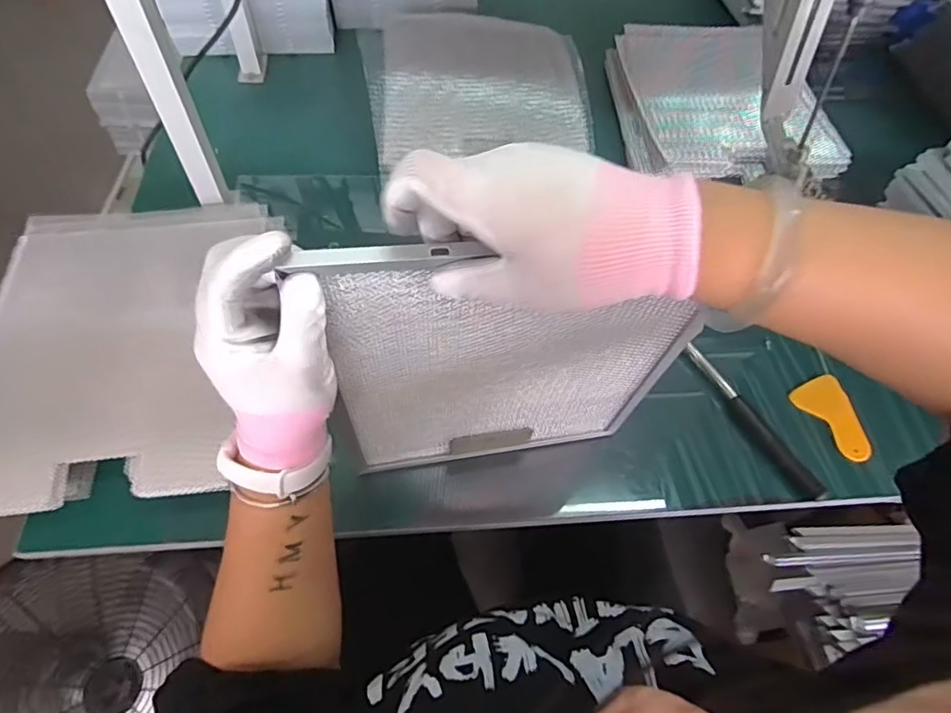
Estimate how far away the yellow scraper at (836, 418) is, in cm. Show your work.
Opposite edges: (800, 385), (871, 458)
True size ≈ 12.1 cm
Size in the image = √((871 - 800)² + (458 - 385)²) = 102 px
Focal length ≈ 550 px
Depth = focal length × true size / size in the image = 550 × 12.1 / 102 = 65.2 cm
